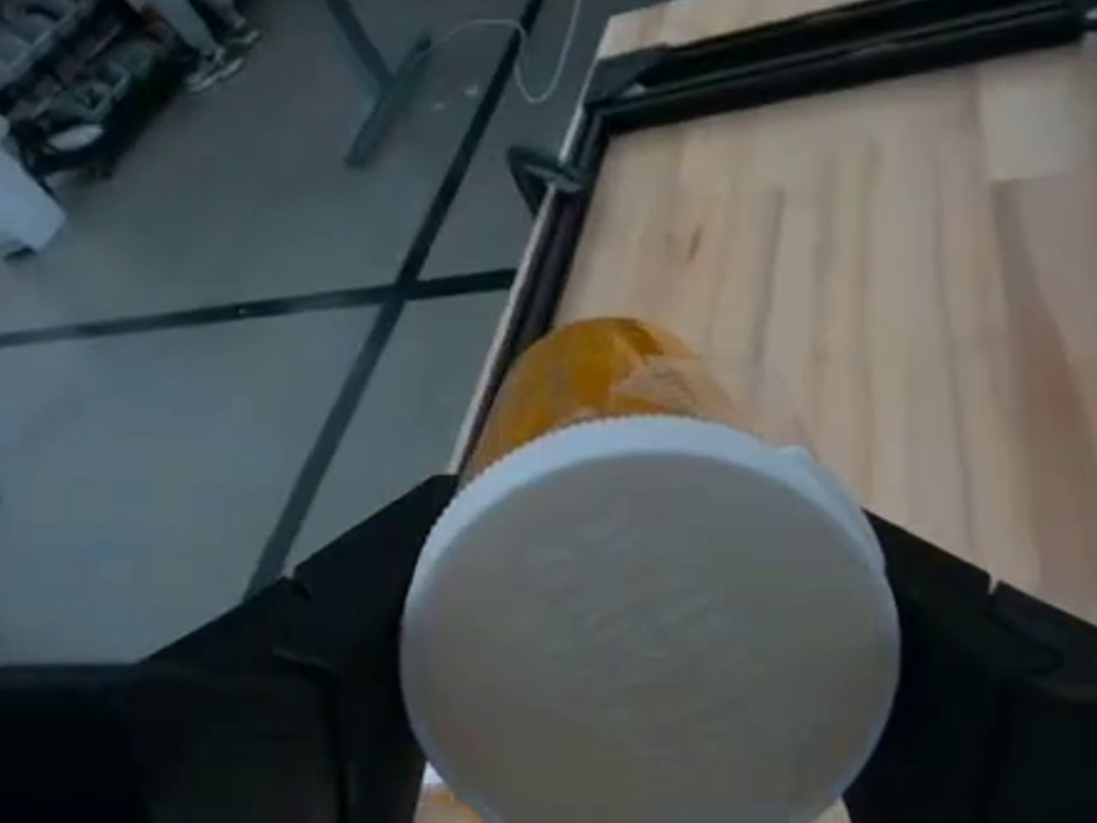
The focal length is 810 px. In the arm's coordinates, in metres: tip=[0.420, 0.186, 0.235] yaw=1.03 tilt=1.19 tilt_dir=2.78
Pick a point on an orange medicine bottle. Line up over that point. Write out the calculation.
Orange medicine bottle: at (630, 548)
Spot straight below the gripper: (630, 523)
Offset right in the image ≈ 0.010 m
Offset up in the image ≈ -0.027 m
Image right, in the arm's axes = (cos(yaw), sin(yaw)) = (cos(1.03), sin(1.03)) = (0.515, 0.857)
Image up, in the arm's axes = (-sin(yaw), cos(yaw)) = (-0.857, 0.515)
Move = offset right · image right + offset up · image up = 0.010 · (0.515, 0.857) + (-0.027) · (-0.857, 0.515) = (0.028, -0.005) m
New position = tip + move = (0.420, 0.186) + (0.028, -0.005) = (0.448, 0.181) m
Length of the move = √(0.028² + (-0.005)²) = 0.028 m
Lined up before moving (within 0.02 m)? 0.028 ≥ 0.02, so no
